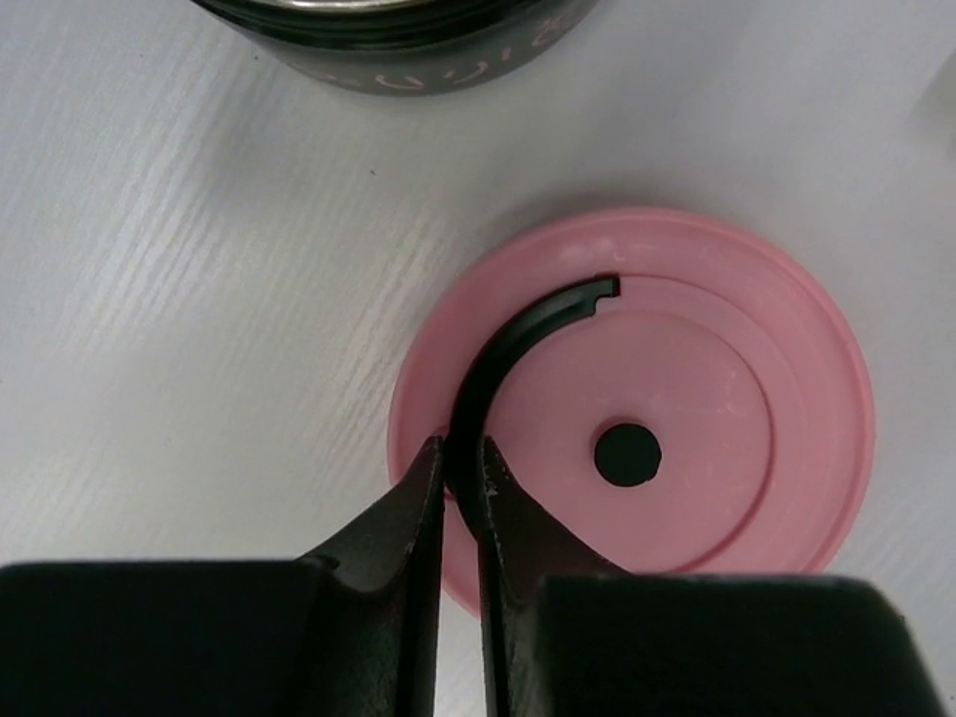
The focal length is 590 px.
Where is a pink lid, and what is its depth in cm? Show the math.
Pixel: (722, 351)
Endpoints: (437, 305), (868, 470)
Size in pixels = √((868 − 437)² + (470 − 305)²) = 462 px
True size ≈ 11.2 cm
Distance = focal length × true size ÷ size in pixels = 590 × 11.2 ÷ 462 = 14.3 cm
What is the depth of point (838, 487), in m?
0.142
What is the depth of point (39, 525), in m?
0.179
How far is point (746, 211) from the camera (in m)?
0.150
